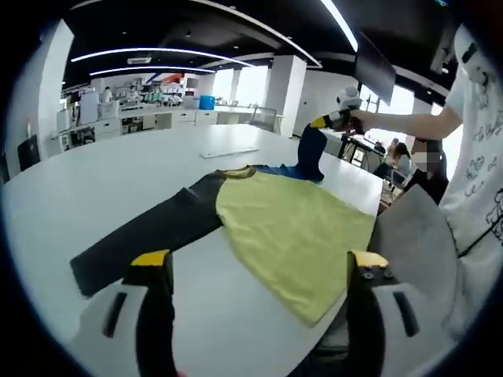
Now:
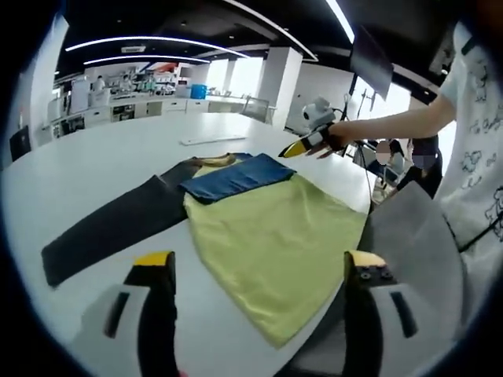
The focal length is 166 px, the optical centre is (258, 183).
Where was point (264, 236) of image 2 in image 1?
[289, 237]
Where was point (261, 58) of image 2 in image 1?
[266, 67]
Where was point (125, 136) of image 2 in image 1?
[144, 149]
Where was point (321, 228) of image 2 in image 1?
[335, 229]
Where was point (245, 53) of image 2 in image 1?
[250, 62]
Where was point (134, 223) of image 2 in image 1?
[171, 231]
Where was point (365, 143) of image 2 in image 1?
[372, 149]
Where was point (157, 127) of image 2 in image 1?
[174, 140]
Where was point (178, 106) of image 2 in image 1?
[187, 117]
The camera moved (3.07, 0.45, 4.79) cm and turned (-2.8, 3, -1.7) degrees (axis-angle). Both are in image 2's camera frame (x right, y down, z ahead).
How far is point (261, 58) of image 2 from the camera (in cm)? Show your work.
In image 1: (266, 67)
Lens distortion: too large to triangulate
Depth by eye ~ 473.7 cm
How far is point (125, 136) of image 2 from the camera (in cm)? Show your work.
In image 1: (144, 149)
Lens distortion: too large to triangulate
Depth by eye ~ 50.1 cm
